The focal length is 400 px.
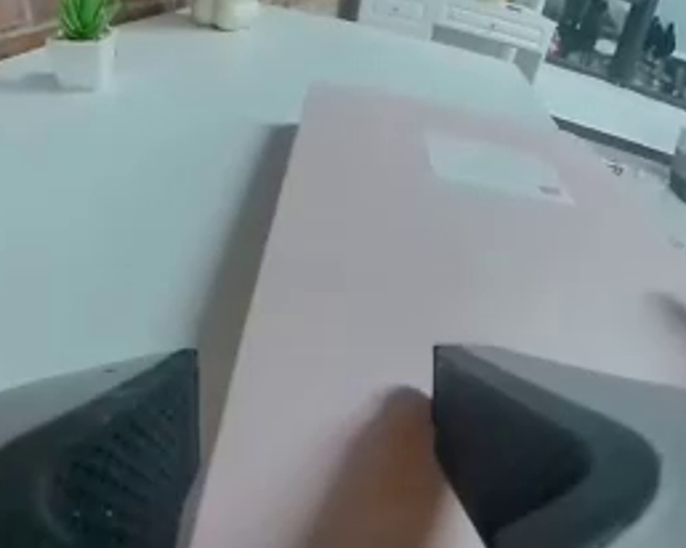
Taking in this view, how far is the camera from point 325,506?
91 mm

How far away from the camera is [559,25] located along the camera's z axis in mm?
2346

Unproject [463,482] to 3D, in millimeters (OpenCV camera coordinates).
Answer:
(27, 48, 91)

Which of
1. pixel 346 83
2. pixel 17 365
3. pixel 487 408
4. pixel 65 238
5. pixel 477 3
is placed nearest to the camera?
pixel 487 408

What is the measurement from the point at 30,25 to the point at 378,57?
451mm

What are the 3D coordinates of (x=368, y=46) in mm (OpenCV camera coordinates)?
(43, -339, 538)

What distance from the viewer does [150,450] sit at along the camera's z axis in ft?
0.255

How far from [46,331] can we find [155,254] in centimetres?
5.9

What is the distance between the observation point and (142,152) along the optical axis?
23.2cm

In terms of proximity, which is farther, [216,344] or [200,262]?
[200,262]

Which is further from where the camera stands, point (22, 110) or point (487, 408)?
point (22, 110)

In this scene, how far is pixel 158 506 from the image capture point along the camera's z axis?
8.2 centimetres

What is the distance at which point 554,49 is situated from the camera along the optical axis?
97.77 inches

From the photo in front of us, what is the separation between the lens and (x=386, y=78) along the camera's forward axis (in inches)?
16.92

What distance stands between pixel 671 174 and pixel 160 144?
3.271m

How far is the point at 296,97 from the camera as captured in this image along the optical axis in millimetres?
341

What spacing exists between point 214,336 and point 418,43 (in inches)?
25.54
